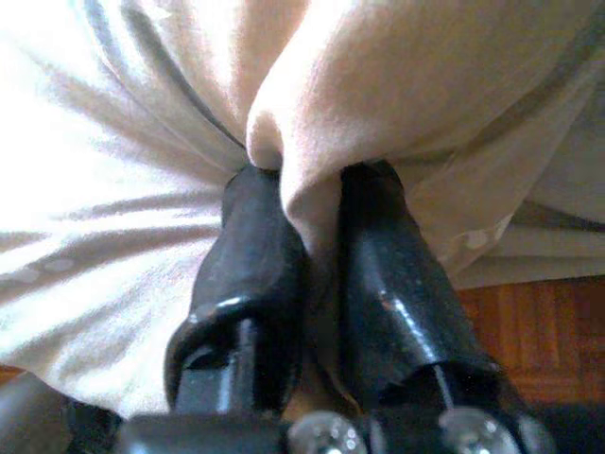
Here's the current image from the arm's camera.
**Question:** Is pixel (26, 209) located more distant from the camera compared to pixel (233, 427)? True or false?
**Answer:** True

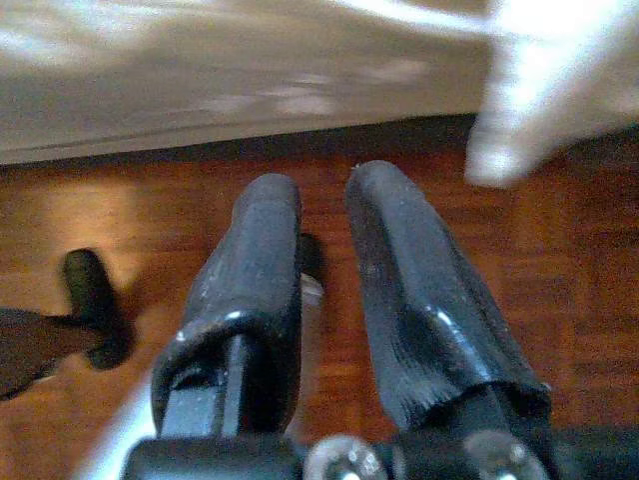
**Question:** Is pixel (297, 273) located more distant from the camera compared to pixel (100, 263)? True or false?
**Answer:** False

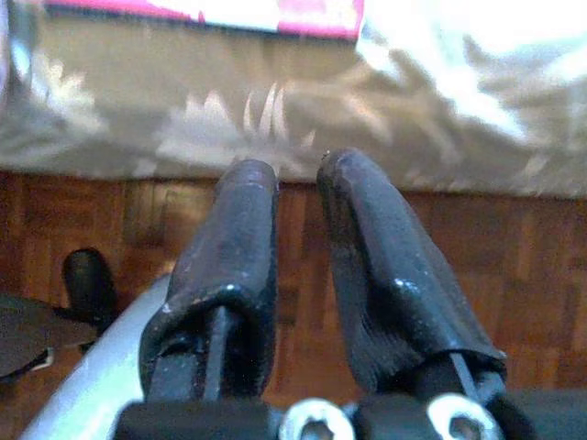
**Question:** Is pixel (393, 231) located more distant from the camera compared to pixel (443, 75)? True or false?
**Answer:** False

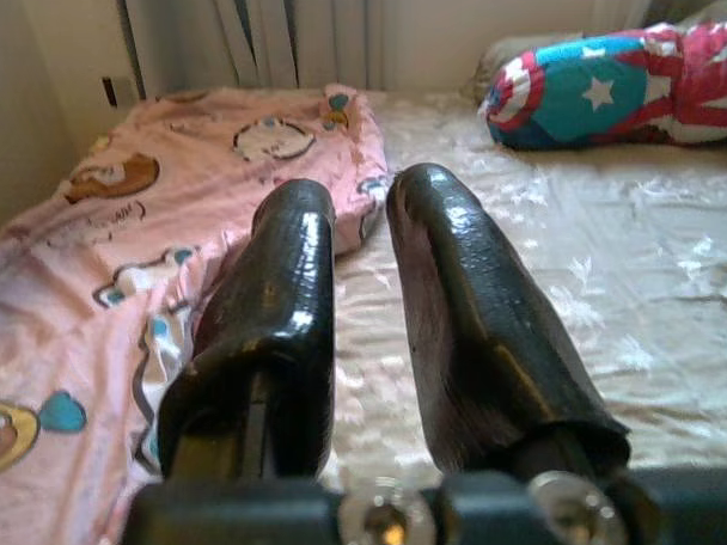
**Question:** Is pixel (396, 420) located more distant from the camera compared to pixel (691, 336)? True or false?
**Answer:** False

